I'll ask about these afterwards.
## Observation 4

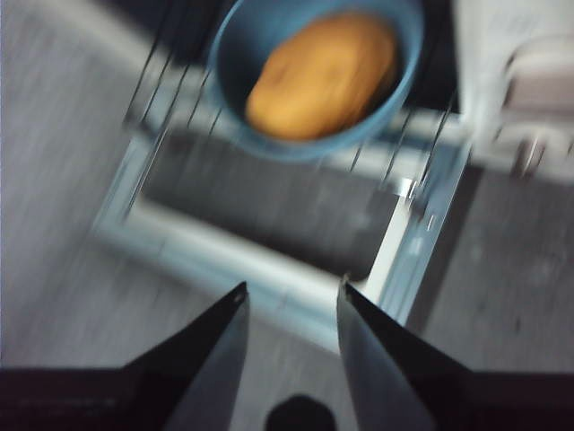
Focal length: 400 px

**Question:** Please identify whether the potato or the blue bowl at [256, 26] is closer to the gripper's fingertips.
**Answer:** The potato

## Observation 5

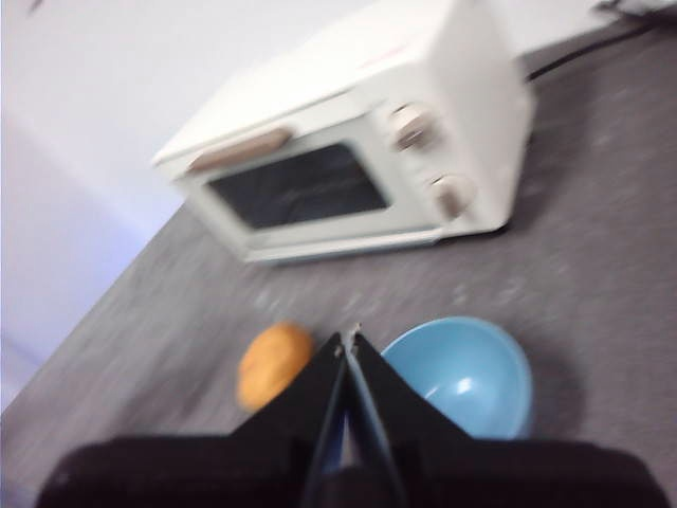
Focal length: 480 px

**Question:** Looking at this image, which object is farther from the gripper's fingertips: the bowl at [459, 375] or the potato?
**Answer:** The potato

